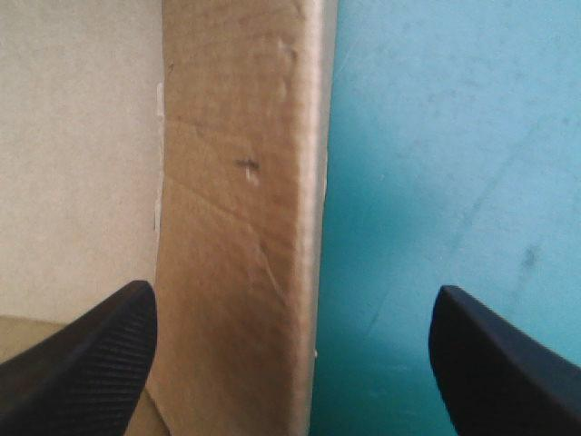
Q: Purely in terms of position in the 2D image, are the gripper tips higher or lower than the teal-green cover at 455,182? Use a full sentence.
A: The gripper tips are lower in the 2D image.
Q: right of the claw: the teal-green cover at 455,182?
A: Yes.
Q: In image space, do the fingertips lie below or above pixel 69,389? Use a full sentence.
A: The fingertips appear above pixel 69,389 in the 2D image.
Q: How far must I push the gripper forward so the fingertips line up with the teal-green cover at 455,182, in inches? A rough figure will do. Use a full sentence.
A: In the gripper's forward direction, the gap from the tips to the teal-green cover at 455,182 measures 3 in.
